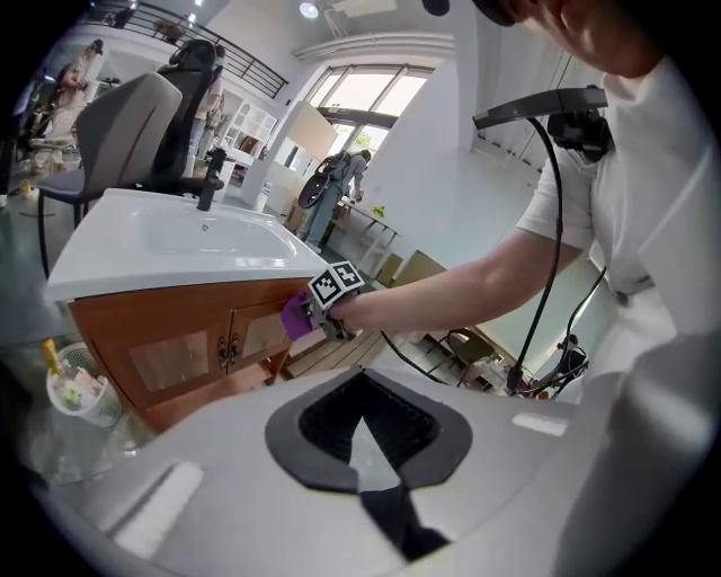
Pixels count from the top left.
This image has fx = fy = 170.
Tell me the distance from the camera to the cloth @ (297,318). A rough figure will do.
I'd say 0.4 m.
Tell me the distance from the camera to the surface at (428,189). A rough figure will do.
I'd say 2.3 m.
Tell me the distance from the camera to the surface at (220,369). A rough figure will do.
I'd say 0.4 m.
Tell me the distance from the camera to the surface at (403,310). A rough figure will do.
I'd say 0.3 m.
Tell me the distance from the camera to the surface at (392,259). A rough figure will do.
I'd say 2.7 m.
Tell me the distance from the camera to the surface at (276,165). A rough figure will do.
I'd say 2.3 m.
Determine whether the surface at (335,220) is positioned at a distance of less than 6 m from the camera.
Yes.
